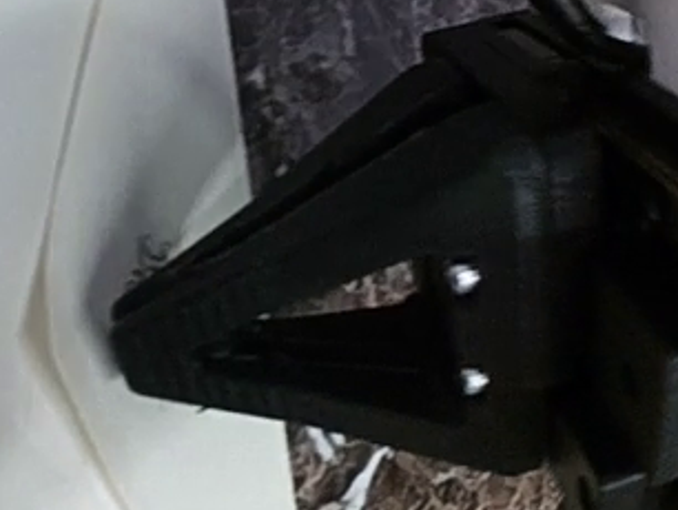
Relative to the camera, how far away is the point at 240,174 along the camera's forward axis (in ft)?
0.555

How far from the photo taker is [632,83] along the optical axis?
0.117 m

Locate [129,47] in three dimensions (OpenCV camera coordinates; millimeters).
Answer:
(-43, -43, 149)

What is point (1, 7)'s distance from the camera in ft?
0.418

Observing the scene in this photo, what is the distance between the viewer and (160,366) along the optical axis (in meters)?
0.135

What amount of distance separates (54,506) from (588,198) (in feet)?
0.355

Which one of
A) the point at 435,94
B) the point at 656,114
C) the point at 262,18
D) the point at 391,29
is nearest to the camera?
the point at 656,114

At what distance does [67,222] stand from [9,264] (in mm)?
14

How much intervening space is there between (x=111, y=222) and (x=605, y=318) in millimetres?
93

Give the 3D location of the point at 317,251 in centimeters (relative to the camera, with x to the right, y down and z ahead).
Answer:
(-0.3, -0.1, 12.0)

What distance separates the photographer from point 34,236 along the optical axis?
132mm

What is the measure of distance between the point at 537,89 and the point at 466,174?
24mm

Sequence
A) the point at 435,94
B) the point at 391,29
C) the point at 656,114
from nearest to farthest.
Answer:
the point at 656,114, the point at 435,94, the point at 391,29

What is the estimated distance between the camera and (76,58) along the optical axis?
5.48 inches

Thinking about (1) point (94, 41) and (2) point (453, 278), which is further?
(1) point (94, 41)

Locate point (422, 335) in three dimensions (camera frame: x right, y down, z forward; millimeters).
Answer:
(17, 16, 151)

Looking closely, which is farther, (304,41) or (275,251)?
(304,41)

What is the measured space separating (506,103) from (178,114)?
0.073 m

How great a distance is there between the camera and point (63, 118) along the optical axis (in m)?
0.137

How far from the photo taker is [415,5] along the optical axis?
22.5 cm

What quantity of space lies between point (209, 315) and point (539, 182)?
59mm

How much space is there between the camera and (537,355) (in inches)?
4.85

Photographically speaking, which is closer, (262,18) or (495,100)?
(495,100)
